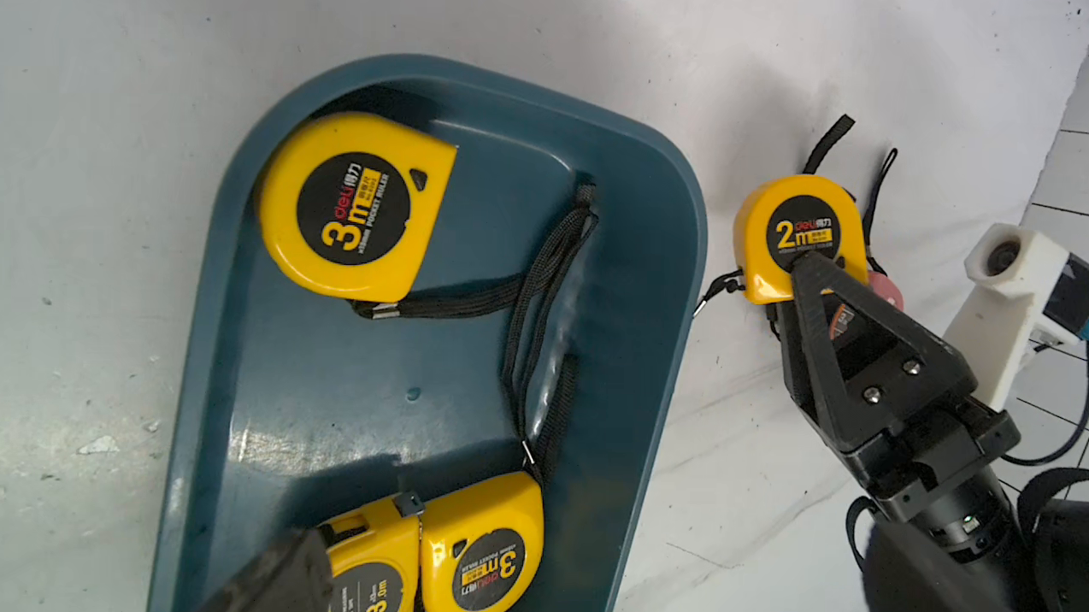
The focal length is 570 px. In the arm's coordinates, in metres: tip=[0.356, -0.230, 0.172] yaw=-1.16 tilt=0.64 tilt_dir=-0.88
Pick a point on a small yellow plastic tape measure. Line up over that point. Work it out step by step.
Small yellow plastic tape measure: at (355, 185)
Spot straight below the gripper: (356, 293)
Offset right in the picture ~ 0.003 m
Offset up in the picture ~ 0.034 m
Picture right, in the arm's axes = (cos(yaw), sin(yaw)) = (cos(-1.16), sin(-1.16)) = (0.399, -0.917)
Picture up, in the arm's axes = (-sin(yaw), cos(yaw)) = (0.917, 0.399)
Move = offset right * picture right + offset up * picture up = 0.003 * (0.399, -0.917) + 0.034 * (0.917, 0.399) = (0.032, 0.011) m
Goal = tip + move = (0.356, -0.230) + (0.032, 0.011) = (0.388, -0.219) m
Length of the move = sqrt(0.032**2 + 0.011**2) = 0.034 m
Lined up already (within 0.02 m)? 0.034 >= 0.02, so no
